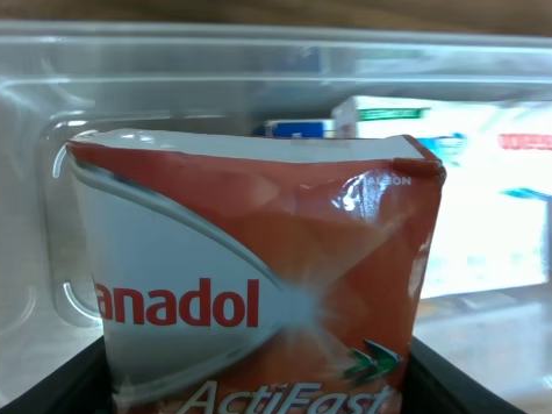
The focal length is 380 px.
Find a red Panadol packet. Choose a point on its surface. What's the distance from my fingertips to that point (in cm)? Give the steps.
Where the fingertips would meet: pixel (242, 343), depth ≈ 9.5 cm
Red Panadol packet: pixel (260, 234), depth ≈ 6.4 cm
Ahead = object depth − fingertip depth = 6.4 − 9.5 = -3.1 cm
Right of the fingertips ≈ 0.3 cm
Down from the fingertips ≈ -3.0 cm
Straight-line distance = √(ahead² + right² + down²) = √((-3.1)² + 0.3² + (-3.0)²) = 4.3 cm
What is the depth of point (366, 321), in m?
0.067
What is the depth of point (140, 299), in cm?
6.6
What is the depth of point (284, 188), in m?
0.063
